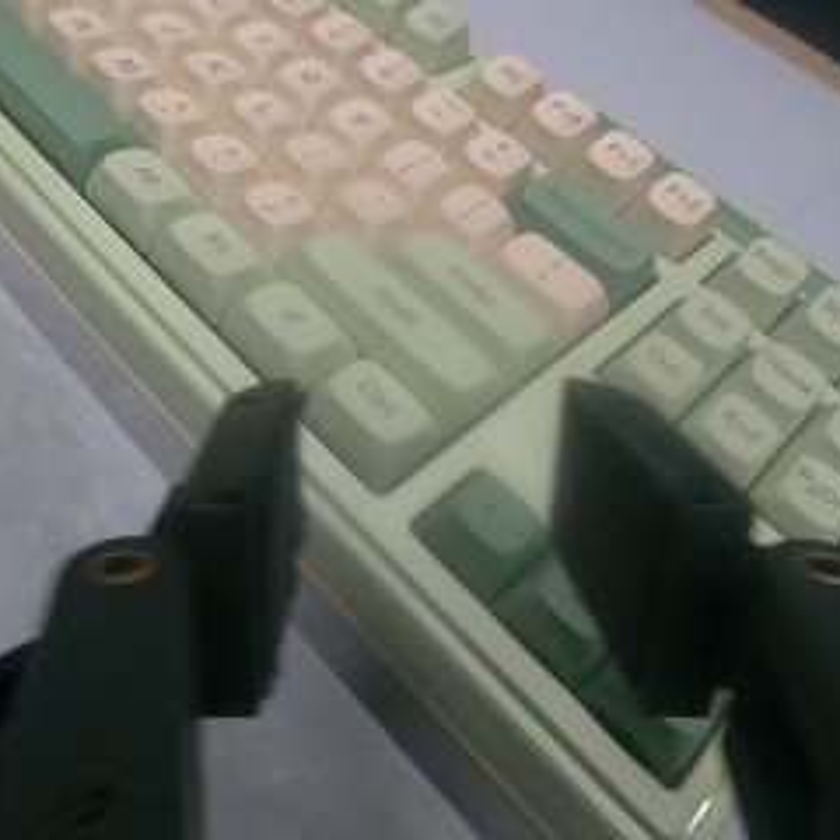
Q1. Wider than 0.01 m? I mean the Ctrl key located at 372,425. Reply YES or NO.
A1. YES

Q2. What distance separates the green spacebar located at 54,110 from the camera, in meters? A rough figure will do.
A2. 0.16 m

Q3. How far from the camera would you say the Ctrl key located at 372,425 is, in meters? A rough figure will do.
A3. 0.13 m

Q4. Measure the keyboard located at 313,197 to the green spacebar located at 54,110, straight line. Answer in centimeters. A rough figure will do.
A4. 6 cm

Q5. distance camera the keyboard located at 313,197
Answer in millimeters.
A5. 168 mm

